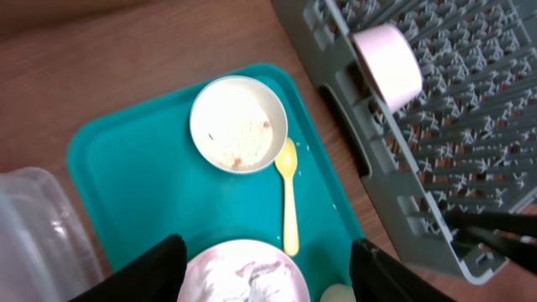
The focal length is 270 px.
(1) tell me up or down in the wrist image to point at the round plate seen at (243, 252)
Solution: down
(2) The white bowl seen at (230, 86) — how far ahead of the fingertips along the approach axis (metres)?
Solution: about 0.274 m
(3) Forward distance along the approach axis, fingertips to the yellow spoon (metres)?
Solution: about 0.264 m
(4) Relative to the gripper, how far over to the left or right is the white bowl seen at (230, 86) (metres)?
Solution: left 0.049 m
(5) Before grasping the yellow spoon, does the gripper need to go left?
Solution: no
(6) if the hand moves 0.092 m straight ahead, does it still fall short of the round plate seen at (243, 252)
Solution: yes
(7) Sideways move to line up with the round plate seen at (243, 252), please. (Unit: metres)
Solution: left 0.032 m
